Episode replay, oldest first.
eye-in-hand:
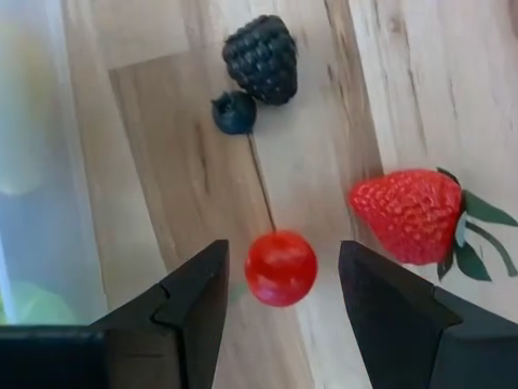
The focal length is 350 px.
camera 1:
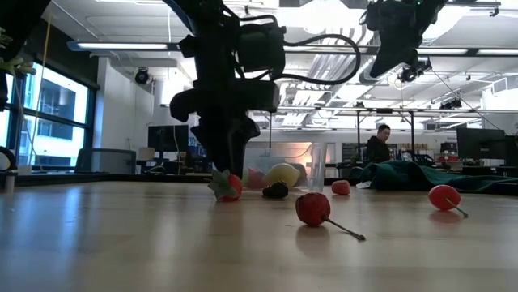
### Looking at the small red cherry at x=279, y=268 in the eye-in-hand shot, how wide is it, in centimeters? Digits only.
2.3

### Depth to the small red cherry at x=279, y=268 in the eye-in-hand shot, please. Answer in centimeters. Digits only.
11.1

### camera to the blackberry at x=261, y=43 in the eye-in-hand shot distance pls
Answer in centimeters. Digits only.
10.1

